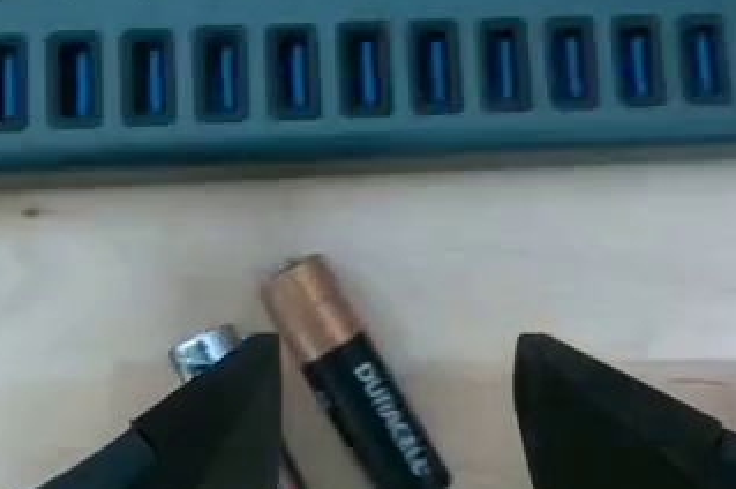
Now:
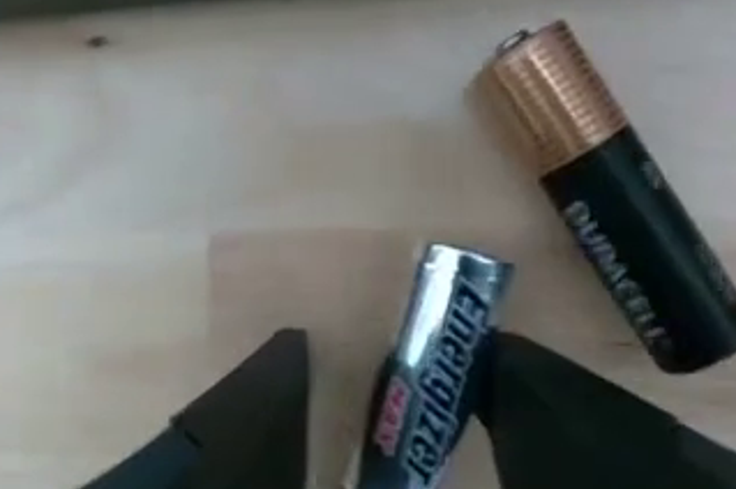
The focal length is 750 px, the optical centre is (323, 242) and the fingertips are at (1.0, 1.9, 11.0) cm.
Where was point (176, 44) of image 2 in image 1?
[93, 216]
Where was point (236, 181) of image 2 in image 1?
[135, 321]
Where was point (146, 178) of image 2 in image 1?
[66, 317]
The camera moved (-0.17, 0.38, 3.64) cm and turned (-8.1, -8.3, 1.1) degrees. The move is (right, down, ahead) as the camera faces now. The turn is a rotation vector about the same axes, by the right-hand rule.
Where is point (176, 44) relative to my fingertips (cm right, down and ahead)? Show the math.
In image 1: (93, 216)
Lens distortion: small
Corrected for the turn = (93, 216) rotated by (8.1, 8.3, -1.1) degrees = (204, 114)
Parallax in y = 114 - 44 = 70 px
Pixels from centre = 114 - 242 = -128 px
Depth = (focal length * move down - pixels from centre * move ahead) / parallax = (750 * 0.38 - (-128) * 3.64) / 70 = (285 - (-465.92)) / 70 = 750.92 / 70 = 10.7 cm
Right of the camera = (x - centre x) * depth / focal length = (176 - 323) * 10.7 / 750 = -2.1 cm
Down from the camera = (y - centre y) * depth / focal length = (44 - 242) * 10.7 / 750 = -2.8 cm
Offset = (right, down, depth) - fingertips = (-2.1, -2.8, 10.7) - (1.0, 1.9, 11.0) = (-3.1, -4.7, -0.3) cm
Is that point where the fingertips would close? no
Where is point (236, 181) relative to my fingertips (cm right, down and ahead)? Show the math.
In image 1: (135, 321)
Lens distortion: small
Corrected for the turn = (135, 321) rotated by (8.1, 8.3, -1.1) degrees = (248, 216)
Parallax in y = 216 - 181 = 35 px
Pixels from centre = 216 - 242 = -26 px
Depth = (focal length * move down - pixels from centre * move ahead) / parallax = (750 * 0.38 - (-26) * 3.64) / 35 = (285 - (-94.64)) / 35 = 379.64 / 35 = 10.8 cm
Right of the camera = (x - centre x) * depth / focal length = (236 - 323) * 10.8 / 750 = -1.3 cm
Down from the camera = (y - centre y) * depth / focal length = (181 - 242) * 10.8 / 750 = -0.9 cm
Offset = (right, down, depth) - fingertips = (-1.3, -0.9, 10.8) - (1.0, 1.9, 11.0) = (-2.3, -2.8, -0.2) cm
Is that point where the fingertips would close? no
